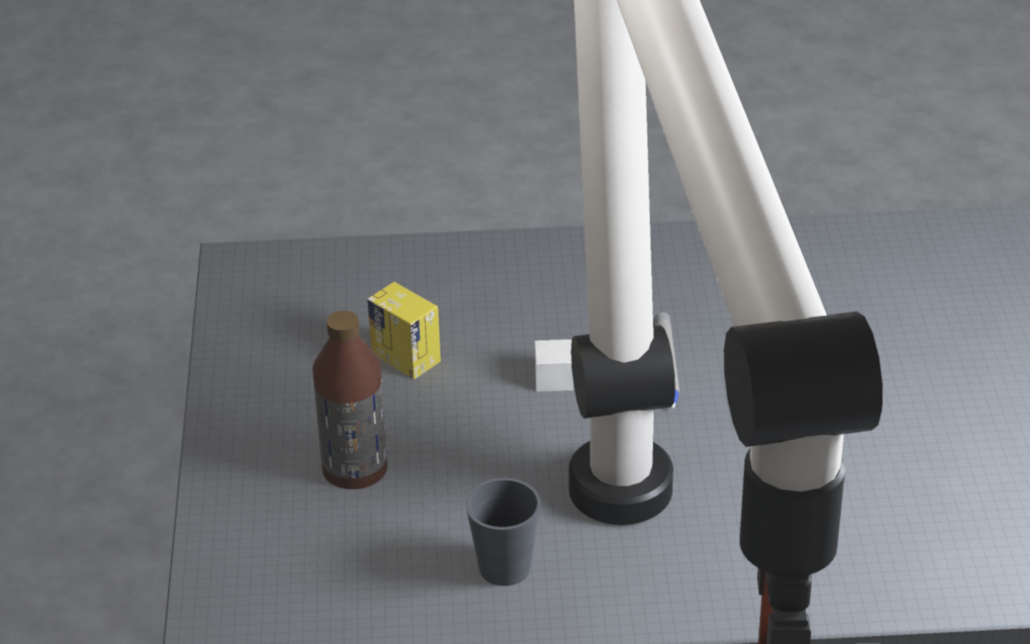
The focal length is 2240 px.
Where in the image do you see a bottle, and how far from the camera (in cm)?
(349, 406), 213.9 cm

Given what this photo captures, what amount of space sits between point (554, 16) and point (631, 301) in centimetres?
226.6

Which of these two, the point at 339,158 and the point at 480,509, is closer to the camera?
the point at 480,509

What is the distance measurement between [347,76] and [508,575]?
2128 millimetres

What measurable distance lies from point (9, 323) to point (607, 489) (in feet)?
5.410

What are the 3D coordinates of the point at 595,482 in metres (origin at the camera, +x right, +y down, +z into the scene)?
(0.078, 0.154, 2.156)

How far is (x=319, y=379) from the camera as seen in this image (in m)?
2.134

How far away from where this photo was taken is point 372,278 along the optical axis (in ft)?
8.114

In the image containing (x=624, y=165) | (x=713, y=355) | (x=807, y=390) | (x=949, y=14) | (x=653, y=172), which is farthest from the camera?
(x=949, y=14)

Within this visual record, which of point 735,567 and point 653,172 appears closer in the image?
point 735,567

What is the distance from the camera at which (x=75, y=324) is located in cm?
352.5

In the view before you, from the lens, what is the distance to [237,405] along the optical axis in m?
2.309

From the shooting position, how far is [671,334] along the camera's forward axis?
7.766 ft

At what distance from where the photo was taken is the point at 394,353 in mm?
2338

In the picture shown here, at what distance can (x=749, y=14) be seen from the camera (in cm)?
422.8

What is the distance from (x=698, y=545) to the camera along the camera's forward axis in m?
2.136

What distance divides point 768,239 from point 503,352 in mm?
894

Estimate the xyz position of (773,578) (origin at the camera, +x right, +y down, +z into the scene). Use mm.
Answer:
(174, 173, 1509)

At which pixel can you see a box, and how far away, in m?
(404,330), 2.304 m
